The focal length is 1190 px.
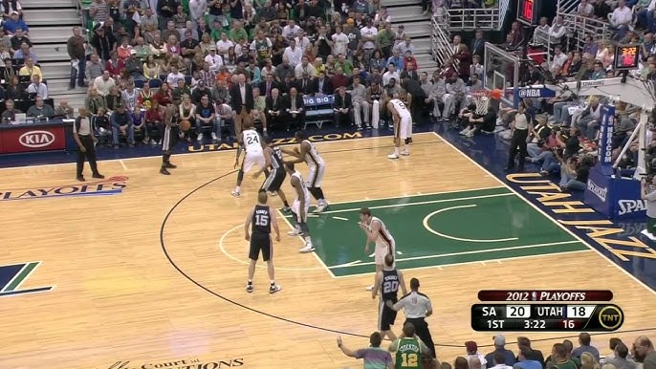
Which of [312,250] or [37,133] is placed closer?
[312,250]

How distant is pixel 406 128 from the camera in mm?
26656

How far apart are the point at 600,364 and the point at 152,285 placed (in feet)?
28.2

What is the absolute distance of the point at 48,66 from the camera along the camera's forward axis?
3169 cm

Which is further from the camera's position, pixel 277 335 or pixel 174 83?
pixel 174 83

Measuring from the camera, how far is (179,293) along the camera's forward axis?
19.4 meters

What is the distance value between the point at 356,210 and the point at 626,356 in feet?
31.4

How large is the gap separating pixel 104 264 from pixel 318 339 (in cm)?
501

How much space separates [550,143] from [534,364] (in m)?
12.4

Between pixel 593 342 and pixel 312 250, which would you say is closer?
pixel 593 342

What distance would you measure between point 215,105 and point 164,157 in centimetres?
331

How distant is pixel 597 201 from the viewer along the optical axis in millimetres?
23094

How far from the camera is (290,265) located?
20578mm

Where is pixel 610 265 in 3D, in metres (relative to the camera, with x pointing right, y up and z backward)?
(4.83, -1.38, -20.25)

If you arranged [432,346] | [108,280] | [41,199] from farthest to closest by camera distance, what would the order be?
[41,199] → [108,280] → [432,346]

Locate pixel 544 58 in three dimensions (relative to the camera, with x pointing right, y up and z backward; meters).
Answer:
(5.87, 3.41, -32.12)

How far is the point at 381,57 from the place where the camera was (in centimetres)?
3197

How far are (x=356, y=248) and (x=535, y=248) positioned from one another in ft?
10.6

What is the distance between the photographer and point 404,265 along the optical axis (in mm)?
20438

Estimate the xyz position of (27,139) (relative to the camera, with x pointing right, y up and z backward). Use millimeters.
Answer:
(-7068, 1068, -27859)

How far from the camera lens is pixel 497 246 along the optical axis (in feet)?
70.2

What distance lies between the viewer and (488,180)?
83.0ft

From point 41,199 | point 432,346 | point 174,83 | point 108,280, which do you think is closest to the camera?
point 432,346
